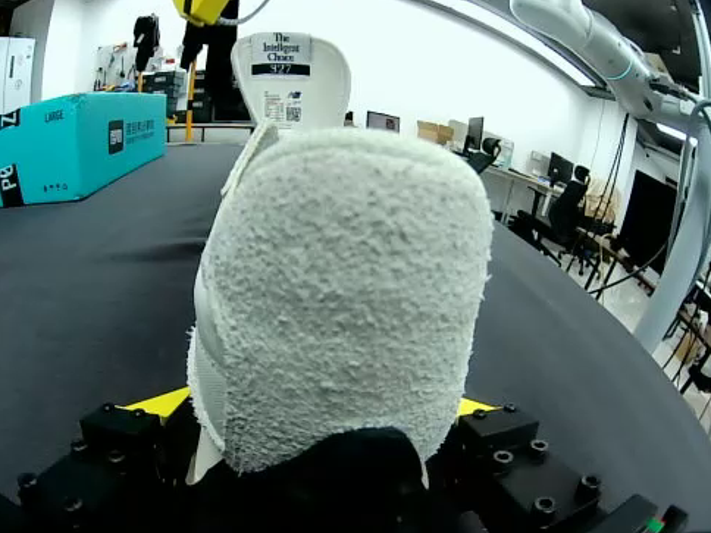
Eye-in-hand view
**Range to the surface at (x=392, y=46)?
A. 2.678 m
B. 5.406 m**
A

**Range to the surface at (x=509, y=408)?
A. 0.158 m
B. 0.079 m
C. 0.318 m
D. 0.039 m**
B

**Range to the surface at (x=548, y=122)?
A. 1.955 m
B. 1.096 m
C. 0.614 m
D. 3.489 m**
D

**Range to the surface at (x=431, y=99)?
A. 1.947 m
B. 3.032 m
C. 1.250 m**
B

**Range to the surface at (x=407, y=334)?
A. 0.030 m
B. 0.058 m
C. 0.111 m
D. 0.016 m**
B

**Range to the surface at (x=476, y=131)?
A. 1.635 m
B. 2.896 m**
B

